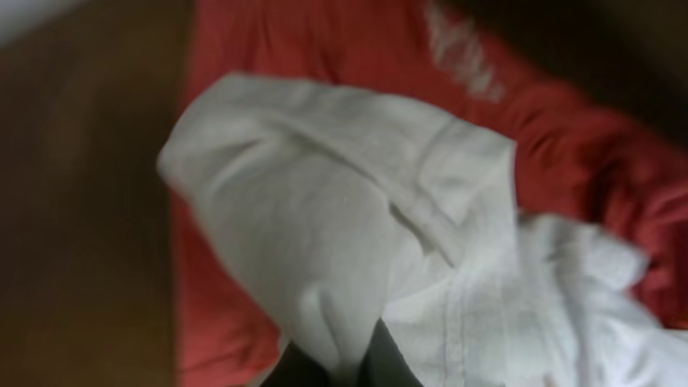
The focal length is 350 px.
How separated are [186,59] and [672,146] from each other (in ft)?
1.337

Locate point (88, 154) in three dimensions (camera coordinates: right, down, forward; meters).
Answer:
(-0.196, -0.030, 0.269)

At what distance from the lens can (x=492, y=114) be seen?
0.286m

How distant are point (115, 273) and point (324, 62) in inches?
8.93

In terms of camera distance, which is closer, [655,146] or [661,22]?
[655,146]

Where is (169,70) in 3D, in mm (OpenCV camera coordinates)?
(-142, -101, 286)

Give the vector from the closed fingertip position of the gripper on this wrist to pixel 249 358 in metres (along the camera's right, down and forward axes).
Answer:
(-0.064, 0.082, 0.150)

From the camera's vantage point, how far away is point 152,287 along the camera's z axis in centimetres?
25.2

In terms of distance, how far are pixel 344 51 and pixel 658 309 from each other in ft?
1.051

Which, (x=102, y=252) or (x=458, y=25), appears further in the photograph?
(x=458, y=25)

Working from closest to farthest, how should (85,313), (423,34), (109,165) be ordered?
(85,313)
(109,165)
(423,34)

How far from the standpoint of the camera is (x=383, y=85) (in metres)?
0.284

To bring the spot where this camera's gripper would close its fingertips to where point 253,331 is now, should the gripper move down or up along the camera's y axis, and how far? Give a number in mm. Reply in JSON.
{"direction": "down", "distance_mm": 64}

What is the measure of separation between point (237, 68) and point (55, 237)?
0.187 meters

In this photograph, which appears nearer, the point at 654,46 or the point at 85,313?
the point at 85,313

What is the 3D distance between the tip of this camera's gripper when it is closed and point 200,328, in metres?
0.191

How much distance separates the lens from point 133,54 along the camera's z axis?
0.943 ft

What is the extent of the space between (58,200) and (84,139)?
0.050 m

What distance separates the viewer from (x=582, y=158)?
285 millimetres

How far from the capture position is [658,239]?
0.269 meters

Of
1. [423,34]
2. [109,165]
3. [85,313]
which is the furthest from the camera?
[423,34]

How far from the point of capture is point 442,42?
0.296 metres

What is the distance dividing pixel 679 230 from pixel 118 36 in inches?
18.78

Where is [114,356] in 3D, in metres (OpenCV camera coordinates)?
(-0.159, 0.115, 0.242)

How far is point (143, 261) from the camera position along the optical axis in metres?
0.256

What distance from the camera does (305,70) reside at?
286 millimetres

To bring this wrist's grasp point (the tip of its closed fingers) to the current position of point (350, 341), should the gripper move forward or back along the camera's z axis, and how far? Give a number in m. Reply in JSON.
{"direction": "back", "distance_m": 0.026}
